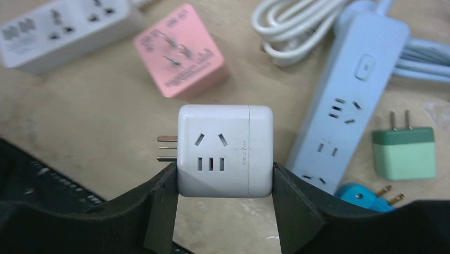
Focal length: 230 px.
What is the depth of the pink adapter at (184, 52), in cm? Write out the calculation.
True size ≈ 6.0 cm
Edges: (150, 73), (211, 37)
Size in the image = √((211 - 150)² + (73 - 37)²) = 71 px
Depth = focal length · true size / size in the image = 230 · 6.0 / 71 = 19.4 cm
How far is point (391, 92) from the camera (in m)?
0.223
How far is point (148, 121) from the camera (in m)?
0.261
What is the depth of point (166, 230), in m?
0.114
